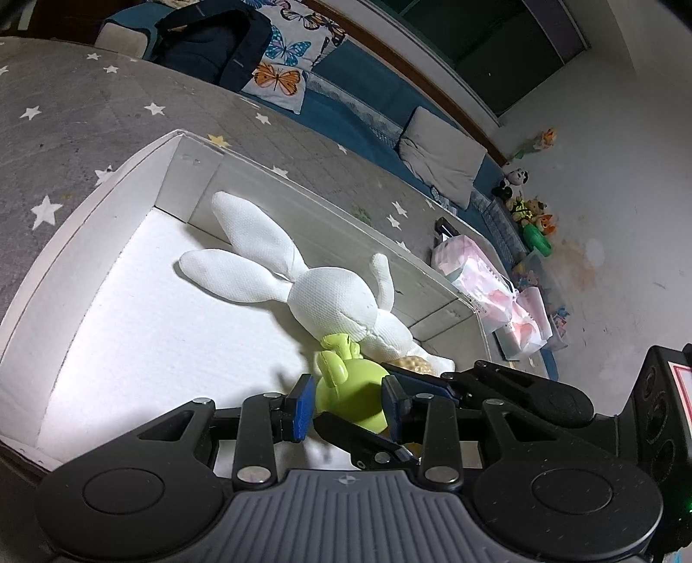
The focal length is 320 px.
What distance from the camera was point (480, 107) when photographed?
2225mm

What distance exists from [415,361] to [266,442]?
162 mm

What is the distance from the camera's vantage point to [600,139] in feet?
5.346

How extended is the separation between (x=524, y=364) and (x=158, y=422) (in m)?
0.573

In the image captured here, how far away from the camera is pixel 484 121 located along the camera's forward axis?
234.4cm

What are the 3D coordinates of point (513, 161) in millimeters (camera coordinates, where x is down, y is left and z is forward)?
(-1217, -1395, 2285)

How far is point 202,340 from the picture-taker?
0.176 m

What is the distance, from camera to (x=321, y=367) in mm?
174

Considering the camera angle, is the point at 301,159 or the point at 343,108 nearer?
the point at 301,159

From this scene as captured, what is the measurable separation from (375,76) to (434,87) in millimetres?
696

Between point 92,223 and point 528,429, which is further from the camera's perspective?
point 92,223

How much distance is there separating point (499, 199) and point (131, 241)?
8.116ft

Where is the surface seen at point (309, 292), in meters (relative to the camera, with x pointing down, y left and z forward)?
(-0.008, 0.025, 0.202)

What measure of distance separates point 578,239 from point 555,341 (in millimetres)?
763

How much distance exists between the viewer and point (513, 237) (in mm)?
1961

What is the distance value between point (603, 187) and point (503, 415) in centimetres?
250.2

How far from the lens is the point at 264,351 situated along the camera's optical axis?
0.656 feet

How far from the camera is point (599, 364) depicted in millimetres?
1546

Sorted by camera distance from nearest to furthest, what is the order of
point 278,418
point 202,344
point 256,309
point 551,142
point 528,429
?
point 528,429 < point 278,418 < point 202,344 < point 256,309 < point 551,142

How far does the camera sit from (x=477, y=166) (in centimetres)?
186.7

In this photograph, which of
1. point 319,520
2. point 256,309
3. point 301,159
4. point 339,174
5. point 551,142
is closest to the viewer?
point 319,520

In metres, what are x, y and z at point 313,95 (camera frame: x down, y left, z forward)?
(-1.084, 0.185, 1.406)

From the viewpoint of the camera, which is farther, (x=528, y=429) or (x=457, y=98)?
(x=457, y=98)
